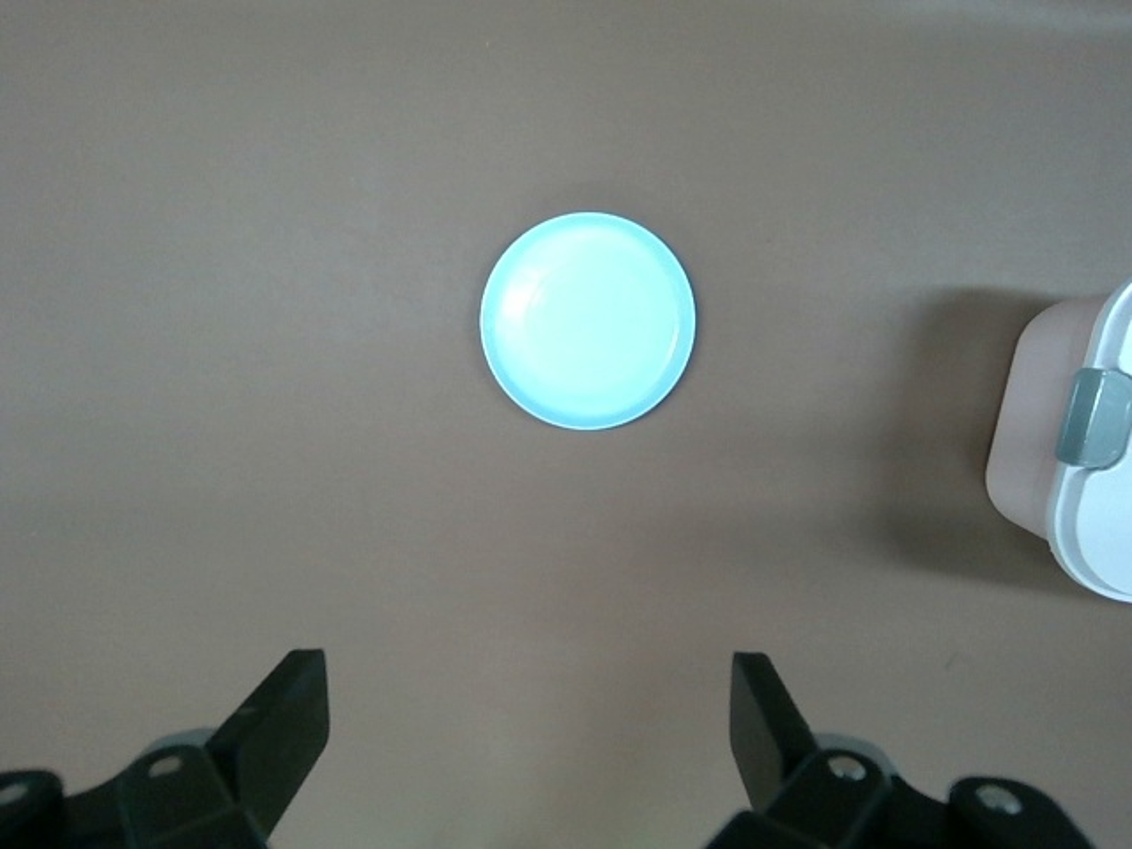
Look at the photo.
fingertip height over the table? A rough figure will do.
462 mm
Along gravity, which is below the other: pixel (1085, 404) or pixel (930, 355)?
Pixel (930, 355)
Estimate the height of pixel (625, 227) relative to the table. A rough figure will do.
15 mm
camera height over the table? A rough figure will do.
617 mm
